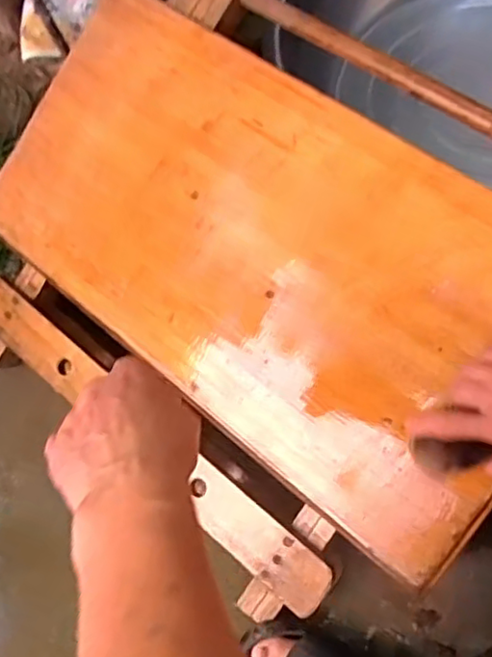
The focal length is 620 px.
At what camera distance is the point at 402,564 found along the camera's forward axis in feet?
1.81

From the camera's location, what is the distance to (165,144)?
69.2 centimetres

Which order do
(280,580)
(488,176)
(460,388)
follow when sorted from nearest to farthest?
(460,388) < (280,580) < (488,176)

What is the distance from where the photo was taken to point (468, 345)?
54.5 centimetres

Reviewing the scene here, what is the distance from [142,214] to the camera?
0.70m

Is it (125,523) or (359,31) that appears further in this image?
(359,31)

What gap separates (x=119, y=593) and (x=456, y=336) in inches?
15.90

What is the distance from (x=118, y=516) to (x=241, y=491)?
1.223 ft

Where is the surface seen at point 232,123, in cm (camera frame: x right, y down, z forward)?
(-1.3, -22.0, 66.2)

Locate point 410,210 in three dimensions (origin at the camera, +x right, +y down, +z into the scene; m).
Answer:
(0.158, -0.113, 0.575)

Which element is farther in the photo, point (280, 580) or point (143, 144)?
point (143, 144)

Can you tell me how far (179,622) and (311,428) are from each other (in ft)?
1.25

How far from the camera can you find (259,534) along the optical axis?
0.62 meters

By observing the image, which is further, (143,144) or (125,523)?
(143,144)

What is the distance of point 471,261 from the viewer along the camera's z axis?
0.55 metres

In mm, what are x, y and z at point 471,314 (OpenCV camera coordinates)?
(208, -13, 550)

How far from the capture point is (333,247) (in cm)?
60.8

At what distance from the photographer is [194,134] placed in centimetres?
67.8

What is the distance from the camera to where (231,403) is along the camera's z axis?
2.054 ft

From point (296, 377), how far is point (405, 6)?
0.62m

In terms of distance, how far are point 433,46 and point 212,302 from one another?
572 mm

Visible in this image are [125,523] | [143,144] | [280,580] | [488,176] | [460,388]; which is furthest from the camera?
[488,176]

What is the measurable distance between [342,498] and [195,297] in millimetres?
254
